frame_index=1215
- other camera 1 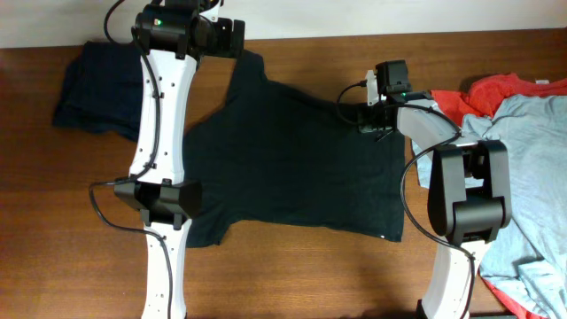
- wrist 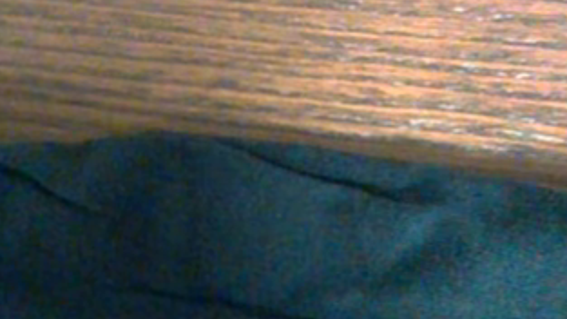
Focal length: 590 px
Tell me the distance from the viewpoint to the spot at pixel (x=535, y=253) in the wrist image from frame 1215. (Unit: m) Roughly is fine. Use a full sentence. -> By my estimate, the spot at pixel (x=535, y=253) in the wrist image from frame 1215 is 0.10 metres from the camera.
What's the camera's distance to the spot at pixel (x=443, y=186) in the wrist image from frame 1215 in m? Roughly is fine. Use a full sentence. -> The image puts the spot at pixel (x=443, y=186) in the wrist image from frame 1215 at a depth of 0.10 metres.
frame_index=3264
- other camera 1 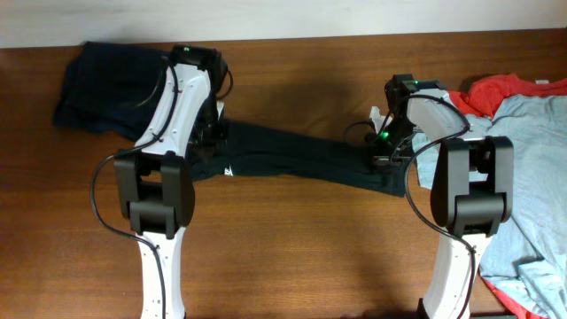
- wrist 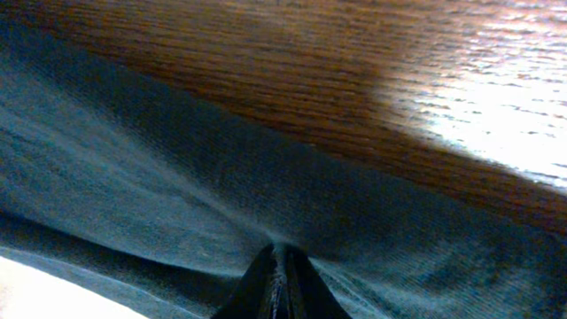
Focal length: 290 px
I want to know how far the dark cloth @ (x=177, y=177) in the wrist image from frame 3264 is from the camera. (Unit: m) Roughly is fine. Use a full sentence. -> Looking through the camera, the dark cloth @ (x=177, y=177) in the wrist image from frame 3264 is about 0.08 metres away.
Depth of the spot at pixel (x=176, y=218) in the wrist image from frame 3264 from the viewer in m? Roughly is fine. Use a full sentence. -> In camera coordinates, the spot at pixel (x=176, y=218) in the wrist image from frame 3264 has a depth of 0.10 metres.
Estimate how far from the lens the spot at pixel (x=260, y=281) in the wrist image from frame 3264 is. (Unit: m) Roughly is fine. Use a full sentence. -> The spot at pixel (x=260, y=281) in the wrist image from frame 3264 lies at roughly 0.07 metres from the camera.
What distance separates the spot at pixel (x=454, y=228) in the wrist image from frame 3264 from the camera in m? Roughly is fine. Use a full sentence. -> The spot at pixel (x=454, y=228) in the wrist image from frame 3264 is at a depth of 0.07 metres.
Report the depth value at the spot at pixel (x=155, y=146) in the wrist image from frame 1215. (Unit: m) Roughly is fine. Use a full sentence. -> By my estimate, the spot at pixel (x=155, y=146) in the wrist image from frame 1215 is 0.10 metres from the camera.
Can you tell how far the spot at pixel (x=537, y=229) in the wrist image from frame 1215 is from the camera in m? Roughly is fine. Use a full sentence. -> From the lens, the spot at pixel (x=537, y=229) in the wrist image from frame 1215 is about 0.10 metres away.
